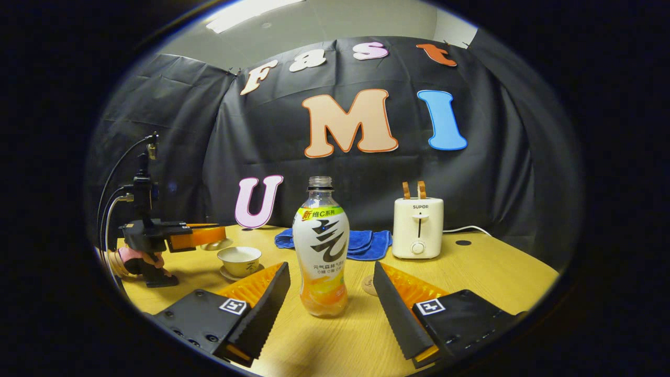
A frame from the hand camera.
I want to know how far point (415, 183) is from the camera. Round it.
62 centimeters.
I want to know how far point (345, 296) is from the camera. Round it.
18 centimeters.
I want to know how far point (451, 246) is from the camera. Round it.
39 centimeters.
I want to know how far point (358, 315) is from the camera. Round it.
17 centimeters.
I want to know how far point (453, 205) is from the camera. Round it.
54 centimeters.
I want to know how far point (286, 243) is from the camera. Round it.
48 centimeters.
